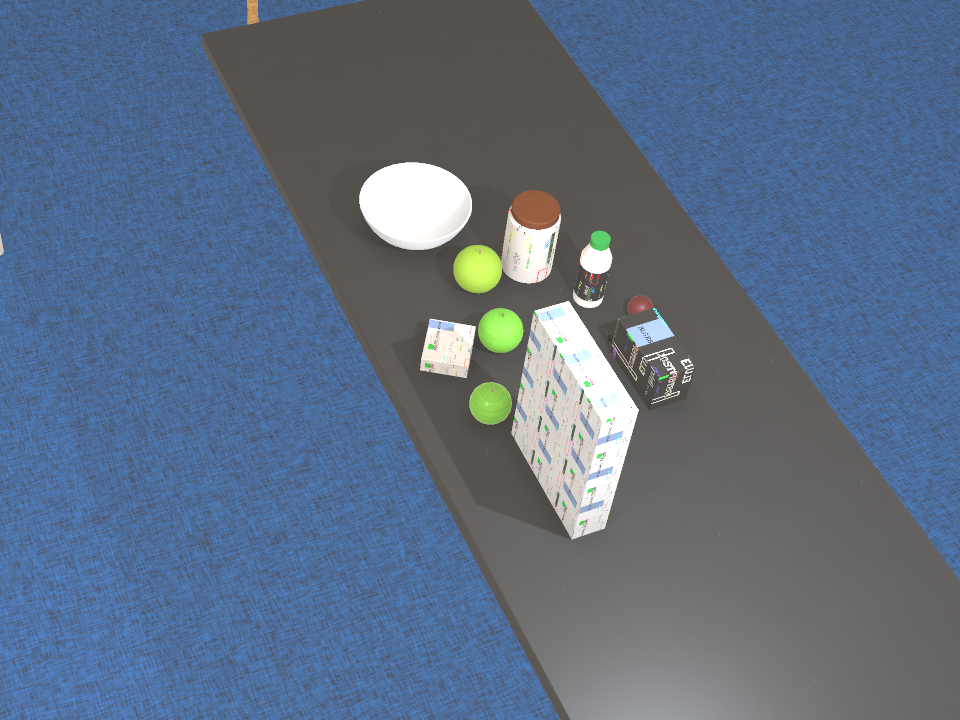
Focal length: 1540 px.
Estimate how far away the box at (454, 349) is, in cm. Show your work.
Real size ≈ 7.0 cm
Edge pixels: (424, 344), (471, 352)
Size in pixels = √((471 − 424)² + (352 − 344)²) = 48 px
Distance from the camera = focal length × real size ÷ size in pixels = 1540 × 7.0 ÷ 48 = 224.6 cm
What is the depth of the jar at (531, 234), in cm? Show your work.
Real size ≈ 14.8 cm
Edge pixels: (524, 282), (538, 190)
Size in pixels = √((538 − 524)² + (282 − 190)²) = 93 px
Distance from the camera = focal length × real size ÷ size in pixels = 1540 × 14.8 ÷ 93 = 245.1 cm
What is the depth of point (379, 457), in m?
3.287
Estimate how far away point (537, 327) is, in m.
2.033
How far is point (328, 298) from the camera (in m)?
3.562
